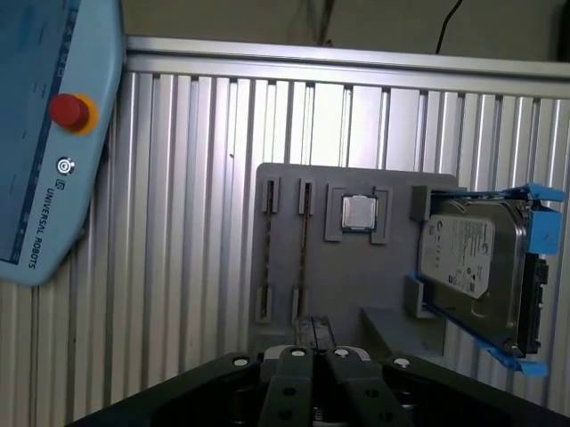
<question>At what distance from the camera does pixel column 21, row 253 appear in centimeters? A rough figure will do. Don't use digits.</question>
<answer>thirty-three centimetres</answer>
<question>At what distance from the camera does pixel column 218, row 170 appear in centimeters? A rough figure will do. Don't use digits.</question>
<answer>thirty-seven centimetres</answer>
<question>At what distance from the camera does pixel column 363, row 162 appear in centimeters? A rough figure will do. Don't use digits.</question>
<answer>thirty-six centimetres</answer>
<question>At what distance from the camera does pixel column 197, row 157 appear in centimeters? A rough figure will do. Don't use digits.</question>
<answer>thirty-six centimetres</answer>
